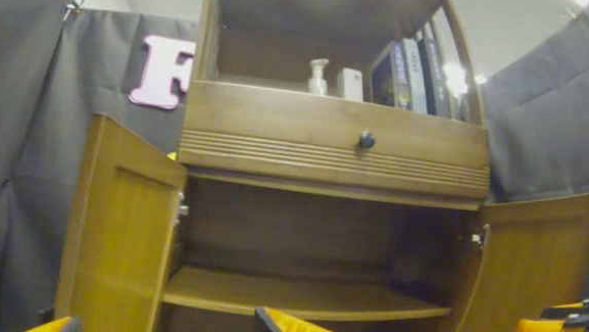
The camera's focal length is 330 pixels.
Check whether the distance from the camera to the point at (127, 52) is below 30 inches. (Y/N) N
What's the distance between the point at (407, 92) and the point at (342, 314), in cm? My estimate is 57.1 centimeters.
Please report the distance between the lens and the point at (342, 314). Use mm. It's roughly 518 millimeters from the lens.
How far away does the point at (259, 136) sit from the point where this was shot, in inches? Looks like 20.7 inches.
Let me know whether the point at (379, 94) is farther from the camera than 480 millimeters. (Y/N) Y
